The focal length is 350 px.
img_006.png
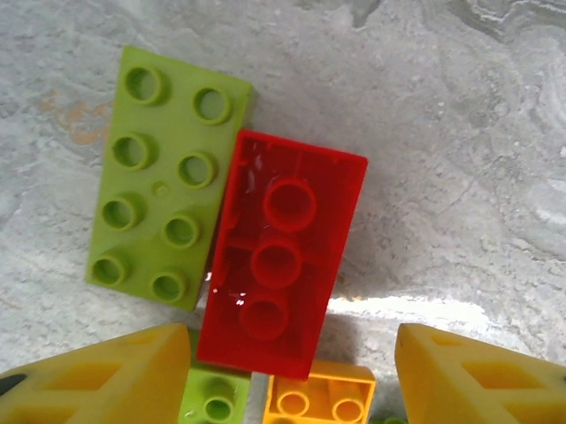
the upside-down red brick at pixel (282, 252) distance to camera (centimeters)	9.4
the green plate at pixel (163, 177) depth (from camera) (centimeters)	8.6
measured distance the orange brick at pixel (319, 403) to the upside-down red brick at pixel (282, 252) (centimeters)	5.1
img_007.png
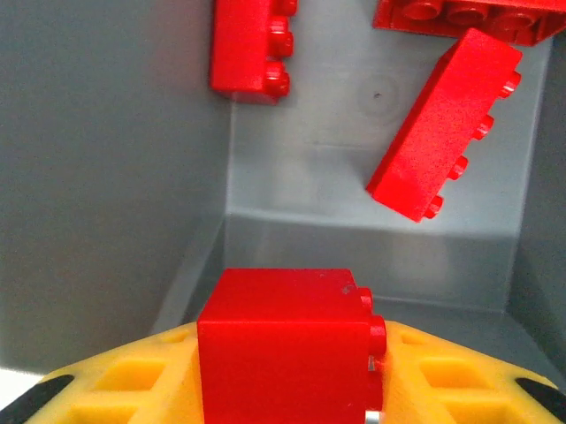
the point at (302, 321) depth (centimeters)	7.6
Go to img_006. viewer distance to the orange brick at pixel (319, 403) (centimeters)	10.6
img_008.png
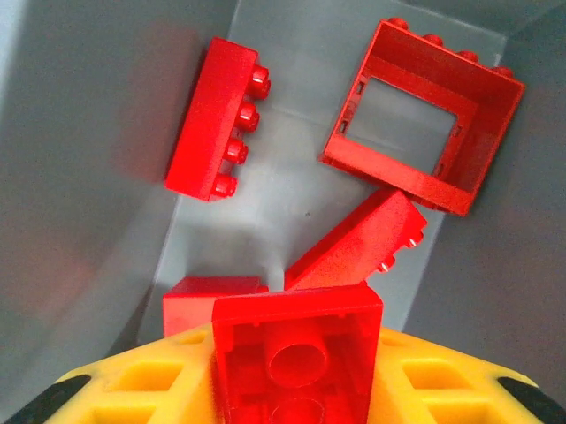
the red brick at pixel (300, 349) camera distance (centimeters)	6.5
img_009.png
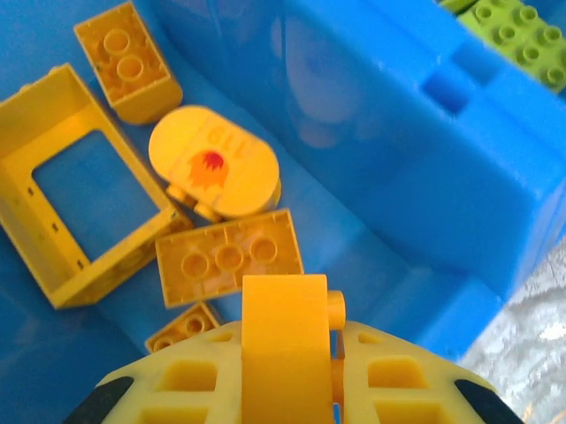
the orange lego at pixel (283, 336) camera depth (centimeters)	7.1
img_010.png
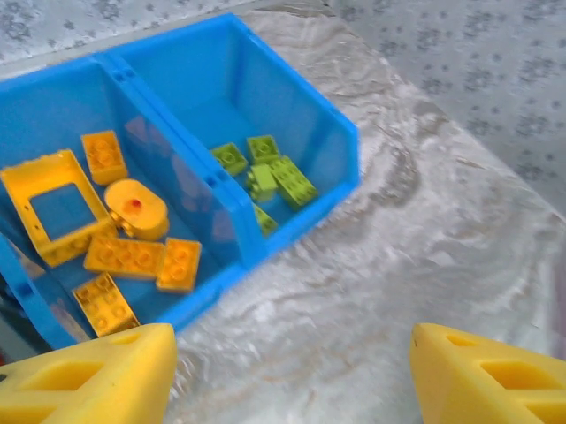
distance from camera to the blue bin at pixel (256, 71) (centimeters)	40.5
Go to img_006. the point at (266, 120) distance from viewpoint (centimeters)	10.2
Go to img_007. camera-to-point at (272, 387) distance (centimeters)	7.8
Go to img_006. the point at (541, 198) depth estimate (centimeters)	10.7
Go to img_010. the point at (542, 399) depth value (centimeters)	5.6
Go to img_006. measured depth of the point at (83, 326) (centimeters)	11.9
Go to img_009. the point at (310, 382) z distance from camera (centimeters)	6.6
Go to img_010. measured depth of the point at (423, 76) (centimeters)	65.8
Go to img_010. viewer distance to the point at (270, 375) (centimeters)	32.2
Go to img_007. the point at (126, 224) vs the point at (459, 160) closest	point at (126, 224)
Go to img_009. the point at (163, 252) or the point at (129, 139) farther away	point at (129, 139)
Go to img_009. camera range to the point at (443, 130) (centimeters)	8.1
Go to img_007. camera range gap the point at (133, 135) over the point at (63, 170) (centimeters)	2.2
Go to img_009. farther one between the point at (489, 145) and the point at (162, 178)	point at (162, 178)
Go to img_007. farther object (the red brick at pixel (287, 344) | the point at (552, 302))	point at (552, 302)
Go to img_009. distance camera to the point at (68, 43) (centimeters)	18.4
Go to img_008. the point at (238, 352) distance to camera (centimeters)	6.5
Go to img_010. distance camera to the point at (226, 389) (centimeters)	30.8
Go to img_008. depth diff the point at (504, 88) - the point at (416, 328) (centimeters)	-2.4
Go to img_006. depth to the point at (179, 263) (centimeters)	9.3
